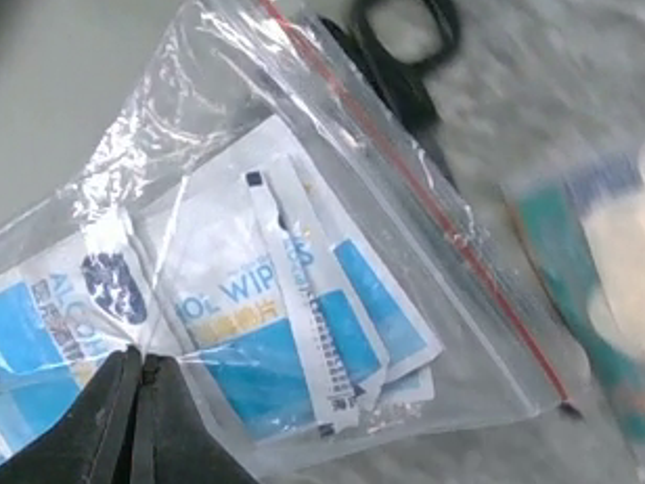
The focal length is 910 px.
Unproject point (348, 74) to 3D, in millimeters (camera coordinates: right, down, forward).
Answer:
(4, -27, 153)

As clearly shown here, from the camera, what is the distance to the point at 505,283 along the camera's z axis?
163 mm

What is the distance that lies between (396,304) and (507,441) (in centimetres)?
14.9

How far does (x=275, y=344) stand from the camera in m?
0.153

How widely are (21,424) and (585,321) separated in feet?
0.601

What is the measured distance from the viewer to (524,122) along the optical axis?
0.942 feet

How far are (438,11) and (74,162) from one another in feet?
0.390

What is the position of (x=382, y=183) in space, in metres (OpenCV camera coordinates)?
(0.009, -0.010, 0.153)

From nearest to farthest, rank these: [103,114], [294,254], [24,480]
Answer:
[24,480], [294,254], [103,114]

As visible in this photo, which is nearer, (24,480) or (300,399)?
(24,480)

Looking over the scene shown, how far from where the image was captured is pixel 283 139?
0.486 ft

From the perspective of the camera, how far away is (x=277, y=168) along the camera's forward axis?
0.148 meters

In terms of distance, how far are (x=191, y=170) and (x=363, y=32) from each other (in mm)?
143

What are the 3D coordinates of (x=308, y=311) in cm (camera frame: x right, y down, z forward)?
(-0.3, 1.1, 15.2)

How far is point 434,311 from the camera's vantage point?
0.157 metres

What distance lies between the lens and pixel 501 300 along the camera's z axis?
0.528 feet

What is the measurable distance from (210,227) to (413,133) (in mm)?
140

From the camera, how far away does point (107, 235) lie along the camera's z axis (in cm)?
15.1

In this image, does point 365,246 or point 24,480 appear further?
point 365,246

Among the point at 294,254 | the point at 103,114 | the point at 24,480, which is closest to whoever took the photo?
the point at 24,480

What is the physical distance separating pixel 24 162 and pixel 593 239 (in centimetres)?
17.4

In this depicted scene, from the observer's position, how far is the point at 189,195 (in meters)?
0.149

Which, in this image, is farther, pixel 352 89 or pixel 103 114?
pixel 103 114
